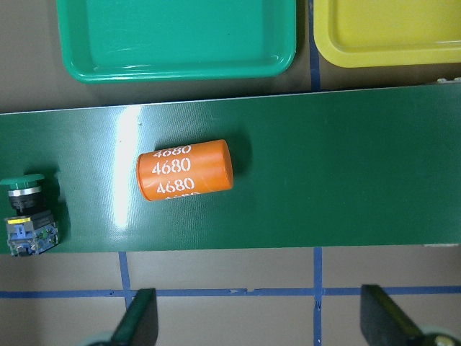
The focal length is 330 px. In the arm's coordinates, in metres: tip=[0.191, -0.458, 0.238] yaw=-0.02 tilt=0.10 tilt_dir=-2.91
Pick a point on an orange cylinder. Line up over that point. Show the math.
Orange cylinder: at (183, 171)
Going straight down, the gripper lands at: (262, 211)
Gap right in the picture ≈ -0.068 m
Gap up in the picture ≈ 0.046 m
Picture right, in the arm's axes = (cos(yaw), sin(yaw)) = (cos(-0.02), sin(-0.02)) = (1.000, -0.020)
Picture up, in the arm's axes = (-sin(yaw), cos(yaw)) = (0.020, 1.000)
Move = gap right * picture right + gap up * picture up = -0.068 * (1.000, -0.020) + 0.046 * (0.020, 1.000) = (-0.067, 0.047) m
Target = tip + move = (0.191, -0.458) + (-0.067, 0.047) = (0.124, -0.411) m
Distance to move = sqrt((-0.067)^2 + 0.047^2) = 0.082 m
Lined up to begin with (within 0.02 m)? 0.082 >= 0.02, so no
